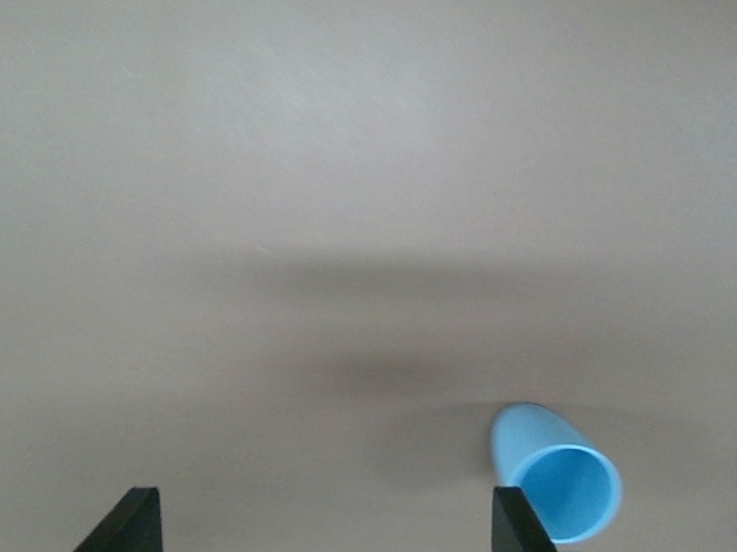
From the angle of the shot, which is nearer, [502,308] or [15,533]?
[502,308]

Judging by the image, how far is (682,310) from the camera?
482mm

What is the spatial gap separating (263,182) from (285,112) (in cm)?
5.7

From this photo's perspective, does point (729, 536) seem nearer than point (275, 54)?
No

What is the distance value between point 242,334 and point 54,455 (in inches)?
8.21

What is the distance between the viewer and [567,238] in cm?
46.8

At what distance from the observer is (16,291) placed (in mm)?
468

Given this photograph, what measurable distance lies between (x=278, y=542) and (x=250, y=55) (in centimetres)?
42.8

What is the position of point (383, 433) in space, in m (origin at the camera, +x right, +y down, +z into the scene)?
(0.013, 0.141, 0.500)

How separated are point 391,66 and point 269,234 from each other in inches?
6.46

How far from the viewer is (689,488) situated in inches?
20.35

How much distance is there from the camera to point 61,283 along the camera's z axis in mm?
467

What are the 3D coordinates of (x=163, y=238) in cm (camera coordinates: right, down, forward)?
(-16.9, -3.0, 46.1)

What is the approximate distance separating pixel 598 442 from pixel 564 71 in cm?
32.1

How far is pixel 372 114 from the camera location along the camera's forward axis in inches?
17.52

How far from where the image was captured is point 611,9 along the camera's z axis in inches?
17.06

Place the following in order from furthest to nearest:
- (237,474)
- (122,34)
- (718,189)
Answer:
(237,474) > (718,189) > (122,34)

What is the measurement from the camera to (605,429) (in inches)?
19.82

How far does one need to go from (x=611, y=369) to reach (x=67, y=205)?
18.88 inches

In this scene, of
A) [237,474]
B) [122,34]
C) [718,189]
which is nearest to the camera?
[122,34]

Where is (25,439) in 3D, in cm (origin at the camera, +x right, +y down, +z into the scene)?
(-30.7, 14.7, 49.5)

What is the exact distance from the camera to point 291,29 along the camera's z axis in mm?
432

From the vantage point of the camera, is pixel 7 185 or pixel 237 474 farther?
pixel 237 474
